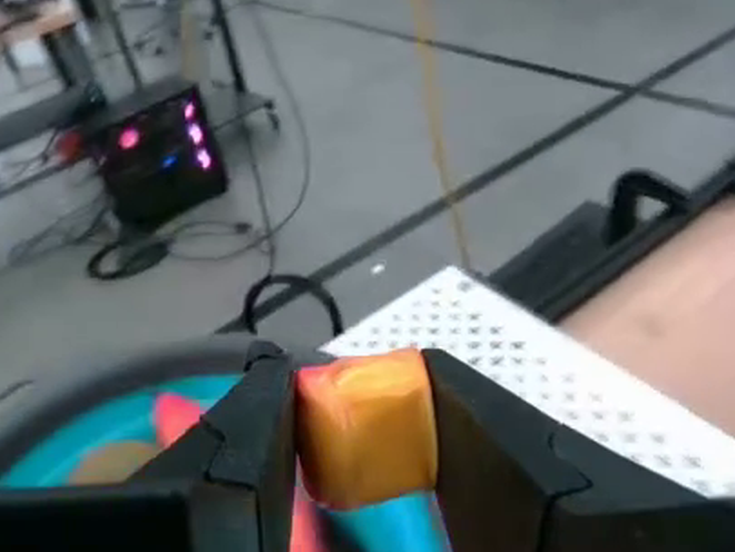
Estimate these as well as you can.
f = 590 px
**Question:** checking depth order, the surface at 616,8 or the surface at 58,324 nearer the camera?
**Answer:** The surface at 58,324

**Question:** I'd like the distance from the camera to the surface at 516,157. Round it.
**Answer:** 2.4 m

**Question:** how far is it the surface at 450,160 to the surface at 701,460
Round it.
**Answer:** 2.3 m

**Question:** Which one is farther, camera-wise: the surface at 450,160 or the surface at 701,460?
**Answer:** The surface at 450,160

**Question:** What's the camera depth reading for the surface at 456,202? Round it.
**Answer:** 2.2 m

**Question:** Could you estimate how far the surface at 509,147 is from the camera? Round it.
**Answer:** 2.5 m

